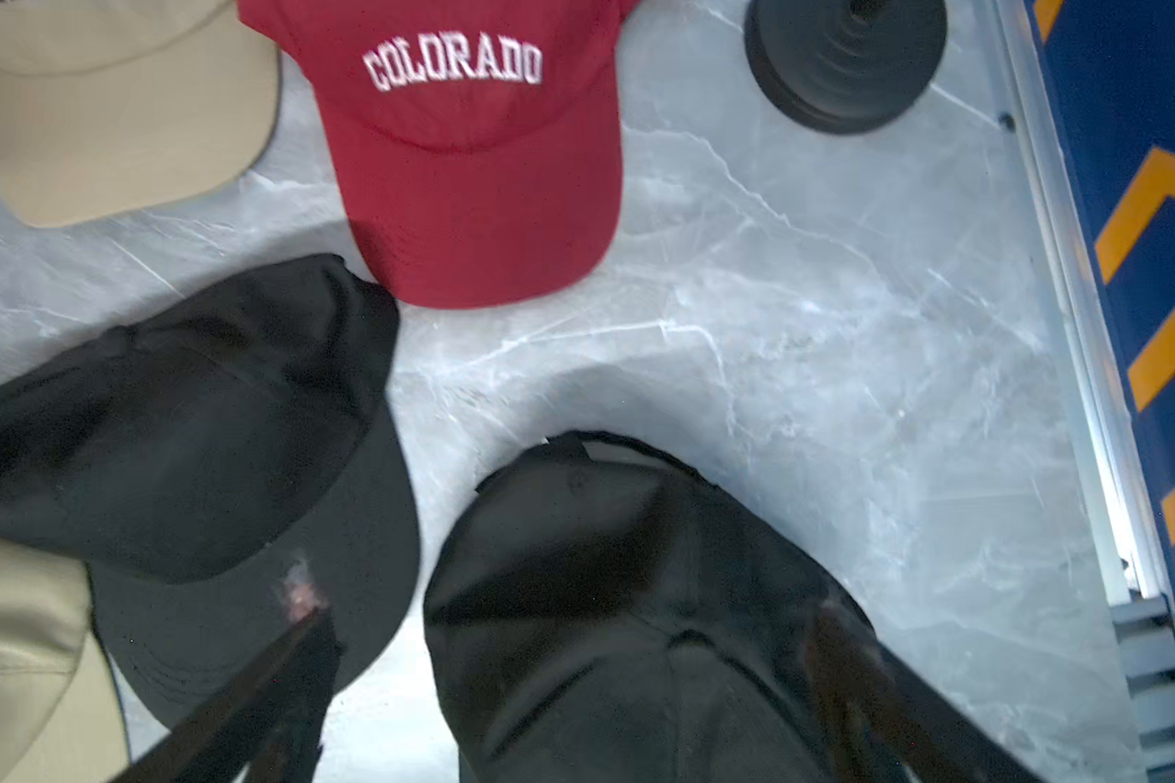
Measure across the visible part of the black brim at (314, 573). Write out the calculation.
Real size ≈ 17.0 cm
Opposite edges: (125, 677), (416, 517)
Apparent size = √((416 − 125)² + (677 − 517)²) = 332 px
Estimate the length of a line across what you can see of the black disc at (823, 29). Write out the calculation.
Real size ≈ 11.3 cm
Opposite edges: (749, 4), (936, 67)
Apparent size = √((936 − 749)² + (67 − 4)²) = 197 px
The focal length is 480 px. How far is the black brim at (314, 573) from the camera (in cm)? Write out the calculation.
Depth = focal length × real size ÷ apparent size = 480 × 17.0 ÷ 332 = 24.6 cm
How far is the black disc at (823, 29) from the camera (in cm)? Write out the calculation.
Depth = focal length × real size ÷ apparent size = 480 × 11.3 ÷ 197 = 27.5 cm
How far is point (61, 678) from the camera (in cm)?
26.0
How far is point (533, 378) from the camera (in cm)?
27.7
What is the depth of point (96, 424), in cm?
19.0
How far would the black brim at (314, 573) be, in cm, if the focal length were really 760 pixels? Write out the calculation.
Depth = focal length × real size ÷ apparent size = 760 × 17.0 ÷ 332 = 38.9 cm
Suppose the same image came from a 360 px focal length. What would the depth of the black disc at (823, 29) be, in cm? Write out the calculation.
Depth = focal length × real size ÷ apparent size = 360 × 11.3 ÷ 197 = 20.6 cm
